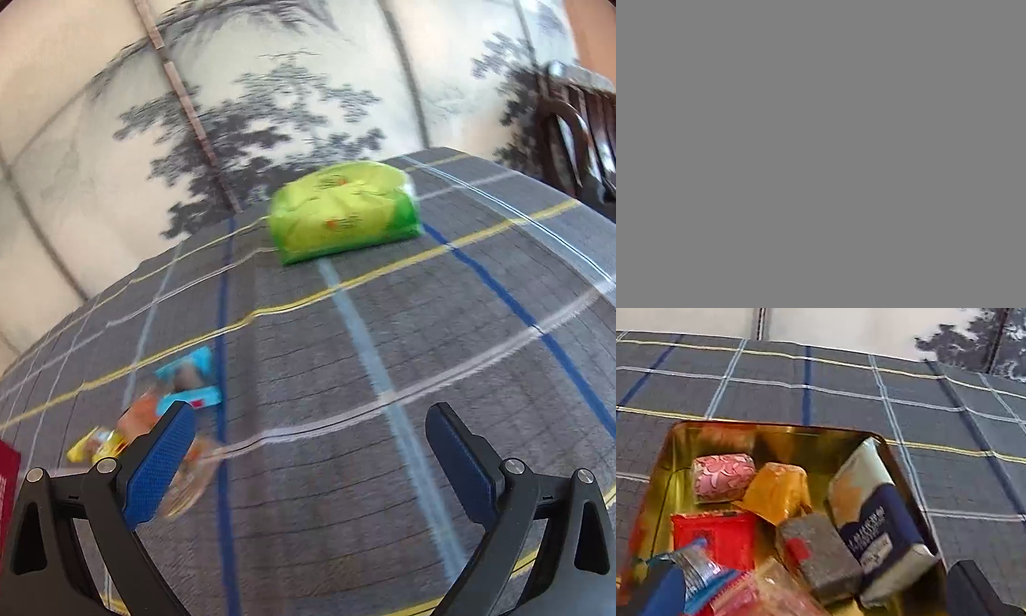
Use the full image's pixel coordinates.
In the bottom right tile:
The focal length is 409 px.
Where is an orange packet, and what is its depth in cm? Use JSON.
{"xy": [779, 490], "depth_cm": 28.2}
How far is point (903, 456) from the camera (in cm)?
41.8
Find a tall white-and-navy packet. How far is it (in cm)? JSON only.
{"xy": [879, 524], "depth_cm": 26.7}
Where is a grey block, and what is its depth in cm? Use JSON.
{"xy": [824, 553], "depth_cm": 25.5}
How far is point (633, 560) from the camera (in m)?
0.20
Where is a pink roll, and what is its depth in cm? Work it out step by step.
Position in the image: (722, 475)
Edges: (693, 480), (754, 476)
Span in the image = sqrt((754 - 693)^2 + (480 - 476)^2) = 61 px
Real span: about 4.8 cm
Depth = focal length * real span / span in the image = 409 * 4.8 / 61 = 32.2 cm
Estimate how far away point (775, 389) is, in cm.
50.8
